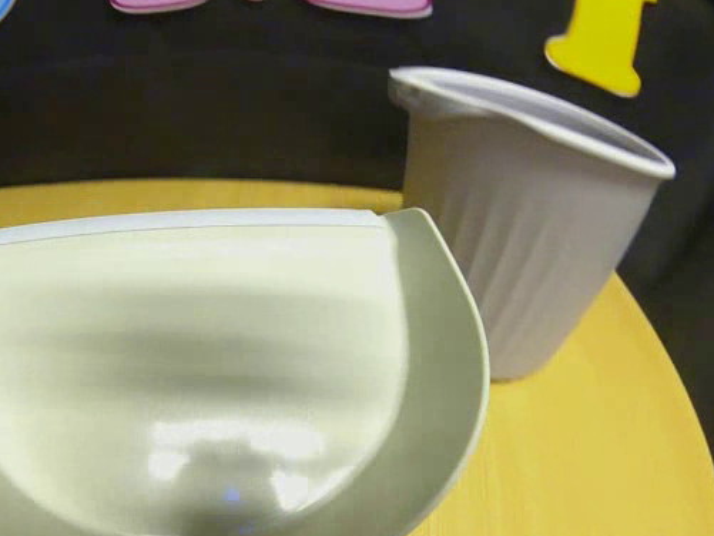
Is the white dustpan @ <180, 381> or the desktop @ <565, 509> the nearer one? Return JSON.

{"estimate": "white dustpan"}

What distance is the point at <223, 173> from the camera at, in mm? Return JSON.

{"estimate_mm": 556}

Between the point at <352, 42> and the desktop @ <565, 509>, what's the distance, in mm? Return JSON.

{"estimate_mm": 504}

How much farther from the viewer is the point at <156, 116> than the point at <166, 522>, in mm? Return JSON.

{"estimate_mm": 366}

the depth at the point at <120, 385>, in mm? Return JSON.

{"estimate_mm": 137}

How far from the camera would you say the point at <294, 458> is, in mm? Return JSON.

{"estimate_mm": 141}

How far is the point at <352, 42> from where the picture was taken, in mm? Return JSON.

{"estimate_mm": 433}

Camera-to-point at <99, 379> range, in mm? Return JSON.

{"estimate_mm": 136}

